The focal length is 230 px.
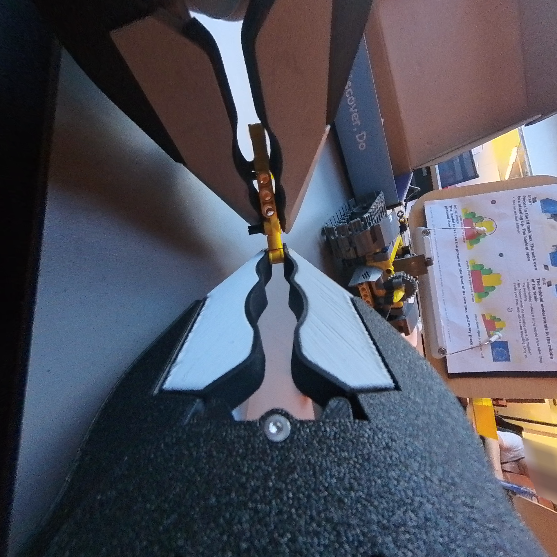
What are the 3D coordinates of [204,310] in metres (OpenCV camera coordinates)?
(-0.028, 0.012, 0.090)

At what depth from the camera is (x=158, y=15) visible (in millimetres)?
66

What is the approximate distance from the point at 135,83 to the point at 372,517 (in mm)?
126

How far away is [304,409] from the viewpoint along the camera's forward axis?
0.623 ft

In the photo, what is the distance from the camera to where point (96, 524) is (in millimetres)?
39

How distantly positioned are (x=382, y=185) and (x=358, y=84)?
119mm

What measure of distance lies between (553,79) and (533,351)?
0.45 m

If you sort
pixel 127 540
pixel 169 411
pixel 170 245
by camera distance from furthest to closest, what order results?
pixel 170 245, pixel 169 411, pixel 127 540

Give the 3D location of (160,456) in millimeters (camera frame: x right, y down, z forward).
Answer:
(-24, 36, 47)

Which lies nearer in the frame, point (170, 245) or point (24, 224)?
point (24, 224)

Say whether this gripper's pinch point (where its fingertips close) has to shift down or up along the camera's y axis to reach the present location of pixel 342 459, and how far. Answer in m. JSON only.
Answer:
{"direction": "down", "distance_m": 0.050}

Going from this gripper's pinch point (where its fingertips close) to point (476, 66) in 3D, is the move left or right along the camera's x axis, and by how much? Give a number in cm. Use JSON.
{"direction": "right", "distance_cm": 35.3}

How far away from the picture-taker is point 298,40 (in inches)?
2.87

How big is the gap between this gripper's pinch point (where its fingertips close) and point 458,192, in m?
0.41

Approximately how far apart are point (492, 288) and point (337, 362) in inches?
17.31

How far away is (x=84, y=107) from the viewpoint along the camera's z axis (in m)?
0.10

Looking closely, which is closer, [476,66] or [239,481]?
[239,481]

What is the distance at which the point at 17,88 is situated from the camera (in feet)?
0.27

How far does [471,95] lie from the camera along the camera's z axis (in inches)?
16.97

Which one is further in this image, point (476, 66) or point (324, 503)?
point (476, 66)

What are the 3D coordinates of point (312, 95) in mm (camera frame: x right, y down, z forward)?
(12, -67, 85)

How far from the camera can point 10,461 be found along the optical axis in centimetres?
7.1

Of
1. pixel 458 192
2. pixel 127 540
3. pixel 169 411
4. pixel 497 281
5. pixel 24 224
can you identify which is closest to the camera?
pixel 127 540

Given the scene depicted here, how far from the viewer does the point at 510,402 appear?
11.573 ft

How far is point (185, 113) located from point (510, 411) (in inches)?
212.74

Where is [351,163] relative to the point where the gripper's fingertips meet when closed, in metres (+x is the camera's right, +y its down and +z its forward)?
(0.101, -0.143, 0.167)

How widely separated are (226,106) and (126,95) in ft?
0.10
